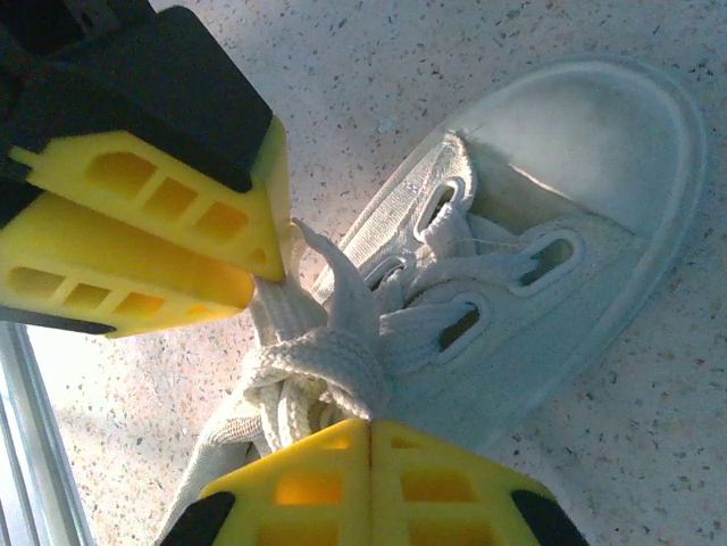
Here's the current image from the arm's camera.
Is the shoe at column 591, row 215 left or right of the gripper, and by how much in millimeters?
Right: 61 mm.
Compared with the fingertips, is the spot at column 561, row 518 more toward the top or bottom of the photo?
Bottom.
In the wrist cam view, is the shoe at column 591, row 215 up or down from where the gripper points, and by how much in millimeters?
Up: 33 mm.
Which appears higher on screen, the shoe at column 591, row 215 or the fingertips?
The shoe at column 591, row 215.
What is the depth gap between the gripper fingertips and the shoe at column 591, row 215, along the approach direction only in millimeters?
About 50 mm.
